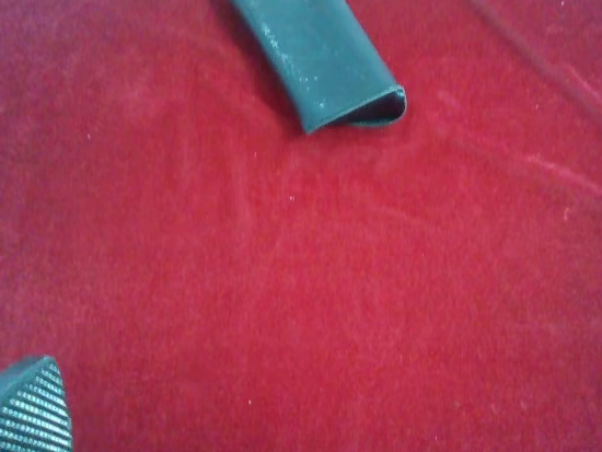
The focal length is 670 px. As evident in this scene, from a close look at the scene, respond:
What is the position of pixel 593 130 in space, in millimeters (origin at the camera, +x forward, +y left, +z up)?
(473, -208, 68)

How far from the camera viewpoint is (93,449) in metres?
0.341

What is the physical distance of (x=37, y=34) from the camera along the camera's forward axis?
19.04 inches

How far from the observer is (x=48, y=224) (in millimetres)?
405

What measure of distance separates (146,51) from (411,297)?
0.256 metres

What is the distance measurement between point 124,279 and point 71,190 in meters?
0.071

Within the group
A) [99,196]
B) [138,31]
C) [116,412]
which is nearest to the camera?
[116,412]

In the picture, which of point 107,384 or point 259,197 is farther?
point 259,197

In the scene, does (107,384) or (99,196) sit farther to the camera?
(99,196)

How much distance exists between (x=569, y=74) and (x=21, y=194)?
39.2 centimetres

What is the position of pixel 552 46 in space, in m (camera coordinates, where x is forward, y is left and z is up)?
(0.514, -0.193, 0.138)

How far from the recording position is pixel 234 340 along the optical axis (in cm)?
37.5

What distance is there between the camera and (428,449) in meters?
0.351

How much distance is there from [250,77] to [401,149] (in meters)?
0.119

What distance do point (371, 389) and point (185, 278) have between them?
125 millimetres

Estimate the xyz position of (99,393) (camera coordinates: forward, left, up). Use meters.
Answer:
(0.355, 0.106, -0.088)

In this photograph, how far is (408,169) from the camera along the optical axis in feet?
1.461

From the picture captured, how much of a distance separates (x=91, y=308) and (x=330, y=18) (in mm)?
247

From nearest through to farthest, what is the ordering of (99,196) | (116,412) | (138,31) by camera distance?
(116,412) → (99,196) → (138,31)

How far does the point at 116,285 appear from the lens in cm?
38.8

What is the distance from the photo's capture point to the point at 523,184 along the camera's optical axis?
446mm

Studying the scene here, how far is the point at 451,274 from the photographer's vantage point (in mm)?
407
